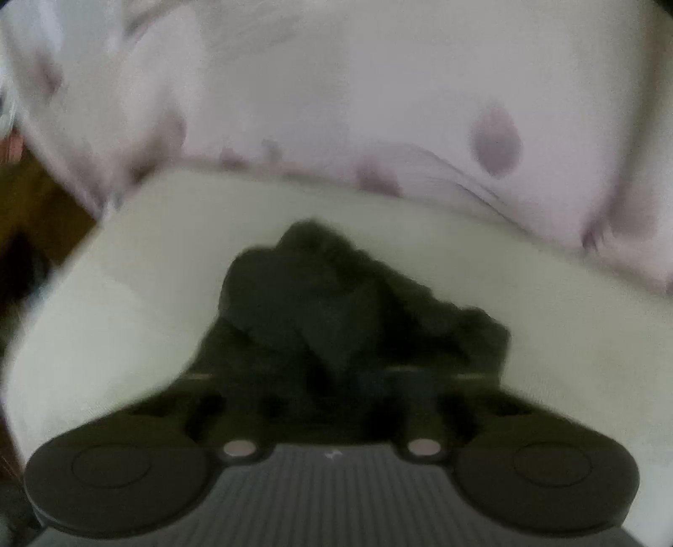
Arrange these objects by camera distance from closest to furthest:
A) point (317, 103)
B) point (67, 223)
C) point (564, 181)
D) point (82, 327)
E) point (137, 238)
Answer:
1. point (564, 181)
2. point (317, 103)
3. point (82, 327)
4. point (137, 238)
5. point (67, 223)

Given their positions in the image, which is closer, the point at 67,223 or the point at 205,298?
the point at 205,298

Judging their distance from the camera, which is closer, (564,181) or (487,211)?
(564,181)

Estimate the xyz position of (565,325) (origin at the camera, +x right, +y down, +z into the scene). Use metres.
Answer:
(0.229, 0.044, 0.240)

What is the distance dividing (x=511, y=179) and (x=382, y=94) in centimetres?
15.8

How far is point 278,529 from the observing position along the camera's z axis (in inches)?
1.51

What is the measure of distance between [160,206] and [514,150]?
1.735ft

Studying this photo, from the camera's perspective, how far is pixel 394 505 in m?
0.044

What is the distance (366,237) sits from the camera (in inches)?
13.35

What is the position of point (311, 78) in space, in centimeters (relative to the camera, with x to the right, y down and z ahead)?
(-2.1, -20.6, 27.0)

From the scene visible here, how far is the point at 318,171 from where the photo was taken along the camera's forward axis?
39.4cm

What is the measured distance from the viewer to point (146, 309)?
0.347m

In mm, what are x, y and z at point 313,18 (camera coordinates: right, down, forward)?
(-15, -230, 202)

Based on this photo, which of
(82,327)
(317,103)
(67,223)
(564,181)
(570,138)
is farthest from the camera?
(67,223)

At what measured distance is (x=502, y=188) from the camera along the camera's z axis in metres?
0.290

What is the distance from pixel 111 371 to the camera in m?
0.302

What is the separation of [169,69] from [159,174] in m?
0.260

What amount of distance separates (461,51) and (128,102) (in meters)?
0.545

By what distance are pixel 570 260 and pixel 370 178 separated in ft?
0.857

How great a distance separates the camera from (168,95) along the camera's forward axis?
39.3 cm

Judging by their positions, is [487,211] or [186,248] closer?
[487,211]

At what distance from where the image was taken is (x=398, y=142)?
1.016 ft

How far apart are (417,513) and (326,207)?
14.22 inches
